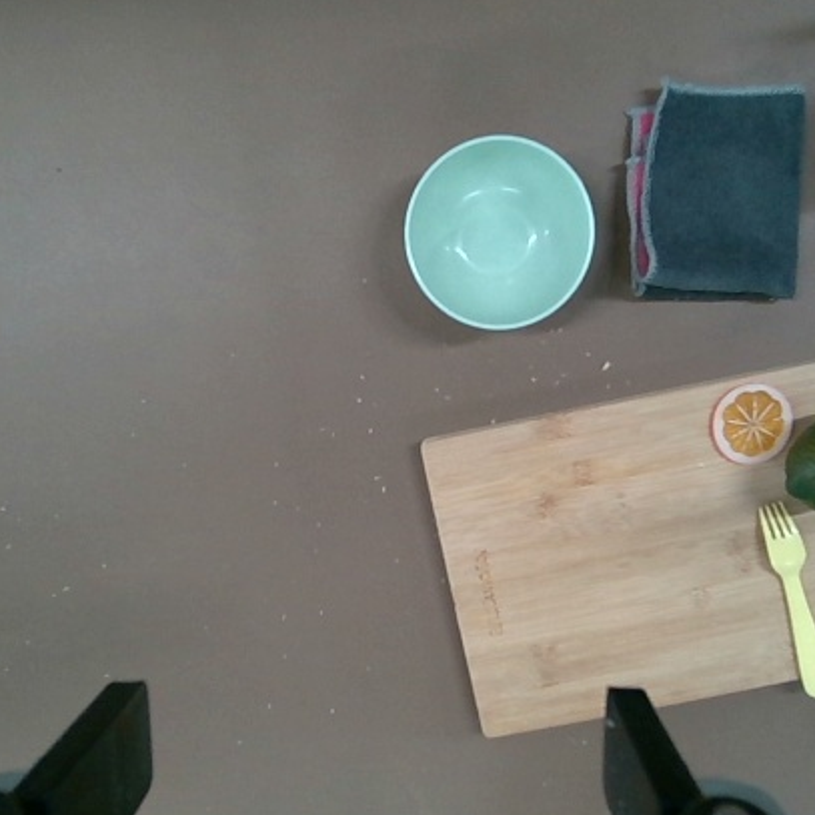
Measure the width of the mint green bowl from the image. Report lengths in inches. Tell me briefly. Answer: Maybe 4.8in.
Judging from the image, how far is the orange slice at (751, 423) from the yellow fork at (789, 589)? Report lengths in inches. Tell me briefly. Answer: About 5.1in.
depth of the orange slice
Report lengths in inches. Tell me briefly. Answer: Maybe 21.3in.
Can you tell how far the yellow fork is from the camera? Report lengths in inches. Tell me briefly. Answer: 22.2in, roughly.
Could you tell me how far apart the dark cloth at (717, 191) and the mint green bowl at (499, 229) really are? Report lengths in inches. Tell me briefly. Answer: Just about 5.8in.
